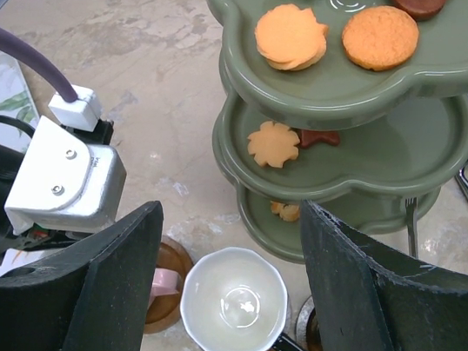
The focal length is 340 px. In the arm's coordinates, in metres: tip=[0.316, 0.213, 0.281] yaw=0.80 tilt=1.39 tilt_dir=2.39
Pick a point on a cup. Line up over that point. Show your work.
Cup: at (234, 301)
Where the gripper would land: (253, 278)
Error right in the picture ≈ -0.017 m
Error up in the picture ≈ -0.015 m
Picture right, in the arm's axes = (cos(yaw), sin(yaw)) = (cos(0.80), sin(0.80)) = (0.697, 0.717)
Picture up, in the arm's axes = (-sin(yaw), cos(yaw)) = (-0.717, 0.697)
Move = error right × picture right + error up × picture up = -0.017 × (0.697, 0.717) + (-0.015) × (-0.717, 0.697) = (-0.001, -0.023) m
New position = tip + move = (0.316, 0.213) + (-0.001, -0.023) = (0.315, 0.190) m
Length of the move = √((-0.001)² + (-0.023)²) = 0.023 m
Lined up already (within 0.02 m)? 0.023 ≥ 0.02, so no
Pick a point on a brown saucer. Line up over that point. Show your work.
Brown saucer: at (164, 314)
Where the gripper would land: (253, 278)
Error right in the picture ≈ -0.101 m
Error up in the picture ≈ -0.016 m
Picture right, in the arm's axes = (cos(yaw), sin(yaw)) = (cos(0.80), sin(0.80)) = (0.697, 0.717)
Picture up, in the arm's axes = (-sin(yaw), cos(yaw)) = (-0.717, 0.697)
Move = error right × picture right + error up × picture up = -0.101 × (0.697, 0.717) + (-0.016) × (-0.717, 0.697) = (-0.059, -0.084) m
New position = tip + move = (0.316, 0.213) + (-0.059, -0.084) = (0.257, 0.129) m
Length of the move = √((-0.059)² + (-0.084)²) = 0.103 m
Lined up already (within 0.02 m)? 0.103 ≥ 0.02, so no
